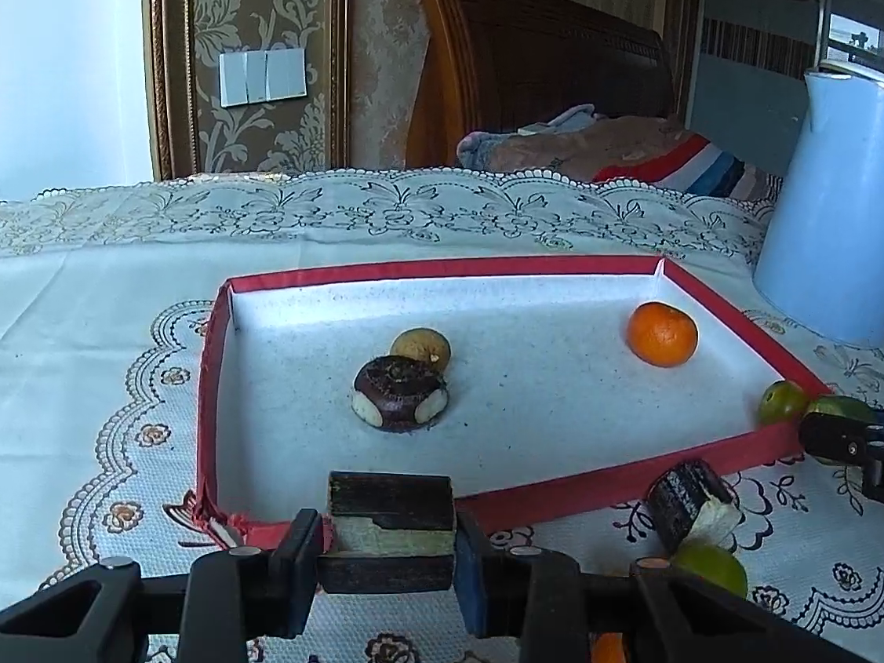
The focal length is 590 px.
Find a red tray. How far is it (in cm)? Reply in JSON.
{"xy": [587, 493], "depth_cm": 22.1}
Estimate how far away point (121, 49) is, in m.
0.695
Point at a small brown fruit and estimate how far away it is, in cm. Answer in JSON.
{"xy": [423, 349], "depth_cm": 29.9}
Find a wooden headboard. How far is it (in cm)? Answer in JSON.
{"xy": [540, 65], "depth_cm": 137.8}
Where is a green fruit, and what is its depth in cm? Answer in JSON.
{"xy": [781, 402], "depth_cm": 26.6}
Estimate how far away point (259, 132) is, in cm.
92.7
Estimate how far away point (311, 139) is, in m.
1.016
